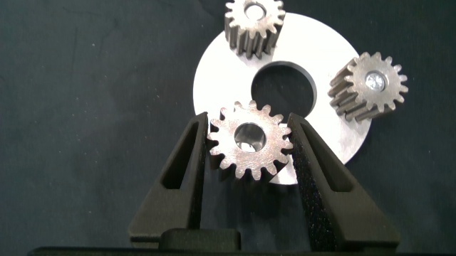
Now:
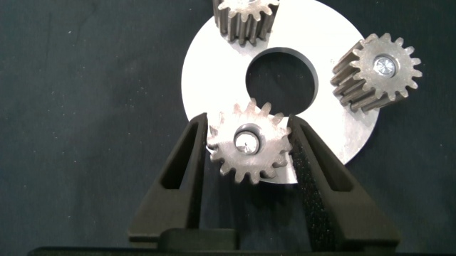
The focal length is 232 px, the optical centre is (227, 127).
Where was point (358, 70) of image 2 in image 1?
[352, 84]
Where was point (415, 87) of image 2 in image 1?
[402, 100]
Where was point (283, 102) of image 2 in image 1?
[285, 110]
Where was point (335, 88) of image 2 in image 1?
[331, 99]
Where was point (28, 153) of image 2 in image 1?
[54, 153]
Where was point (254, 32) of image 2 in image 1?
[260, 47]
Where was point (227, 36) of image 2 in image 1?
[236, 50]
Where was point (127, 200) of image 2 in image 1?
[143, 198]
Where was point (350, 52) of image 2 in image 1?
[345, 68]
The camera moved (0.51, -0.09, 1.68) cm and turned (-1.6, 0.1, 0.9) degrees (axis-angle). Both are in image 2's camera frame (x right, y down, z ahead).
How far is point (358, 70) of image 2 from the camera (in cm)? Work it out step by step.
Match in image 1: (352, 84)
Lens distortion: small
With the camera's turn undone = (352, 84) rotated by (1.6, -0.1, -0.9) degrees = (351, 75)
Shift in x = 351 - 358 = -7 px, too small to triangulate
Depth by eye ≈ 13.4 cm
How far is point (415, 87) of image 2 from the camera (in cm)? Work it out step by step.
Match in image 1: (402, 100)
Lens distortion: small
With the camera's turn undone = (402, 100) rotated by (1.6, -0.1, -0.9) degrees = (402, 91)
Shift in x = 402 - 415 = -13 px
Pixels from centre = 402 - 227 = 175 px
Depth = (focal length × move right - pixels from centre × move ahead) / shift = (232 × 0.51 - 175 × 1.68) / (-13) = (118.32 - 294) / (-13) = -175.68 / (-13) = 13.5 cm
